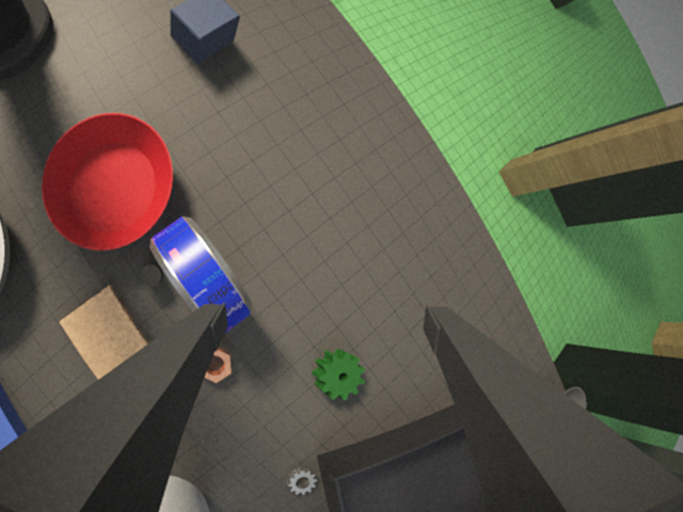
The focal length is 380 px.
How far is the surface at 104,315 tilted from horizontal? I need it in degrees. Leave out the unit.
0

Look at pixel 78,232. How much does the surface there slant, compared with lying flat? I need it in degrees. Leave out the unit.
61

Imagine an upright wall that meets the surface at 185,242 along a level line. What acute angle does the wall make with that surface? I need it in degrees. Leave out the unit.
56

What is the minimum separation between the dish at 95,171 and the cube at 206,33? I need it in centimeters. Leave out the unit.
8.0

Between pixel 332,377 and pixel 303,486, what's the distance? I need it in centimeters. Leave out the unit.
11.7

